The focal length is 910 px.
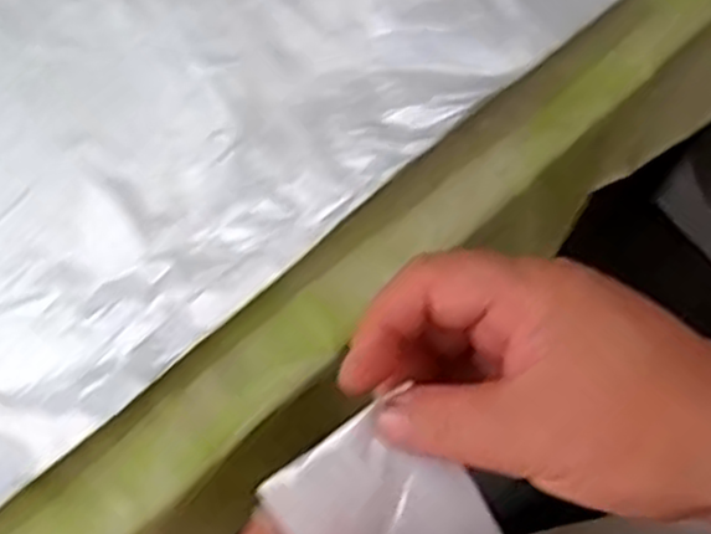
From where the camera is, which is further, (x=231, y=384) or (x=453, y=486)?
(x=231, y=384)

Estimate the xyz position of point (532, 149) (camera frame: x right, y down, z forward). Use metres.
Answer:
(0.073, -0.048, 0.402)

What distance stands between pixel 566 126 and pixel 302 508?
0.205 m

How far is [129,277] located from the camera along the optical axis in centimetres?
34.5

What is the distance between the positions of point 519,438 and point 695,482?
0.052 metres

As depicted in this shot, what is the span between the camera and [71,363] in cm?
33.1

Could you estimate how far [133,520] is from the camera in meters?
0.328

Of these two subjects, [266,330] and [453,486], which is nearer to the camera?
[453,486]

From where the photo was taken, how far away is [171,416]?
0.342 meters

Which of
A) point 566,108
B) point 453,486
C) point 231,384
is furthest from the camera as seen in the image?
point 566,108

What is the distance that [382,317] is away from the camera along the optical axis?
0.302 m

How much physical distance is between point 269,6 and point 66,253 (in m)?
0.138

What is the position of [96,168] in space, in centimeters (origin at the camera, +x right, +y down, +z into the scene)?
(-10.3, -3.9, 36.1)

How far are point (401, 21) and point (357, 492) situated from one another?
0.670 feet

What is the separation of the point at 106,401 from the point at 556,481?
0.162 meters

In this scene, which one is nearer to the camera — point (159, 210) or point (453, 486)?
point (453, 486)

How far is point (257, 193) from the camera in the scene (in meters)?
0.367

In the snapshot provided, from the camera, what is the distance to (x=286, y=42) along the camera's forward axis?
0.396 metres

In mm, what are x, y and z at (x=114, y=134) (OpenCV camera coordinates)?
(-97, -52, 368)

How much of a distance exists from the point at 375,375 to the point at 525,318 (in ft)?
0.168

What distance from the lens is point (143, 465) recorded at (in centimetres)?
33.4

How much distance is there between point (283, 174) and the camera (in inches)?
14.61

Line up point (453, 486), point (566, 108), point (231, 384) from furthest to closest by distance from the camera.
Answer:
point (566, 108) > point (231, 384) > point (453, 486)
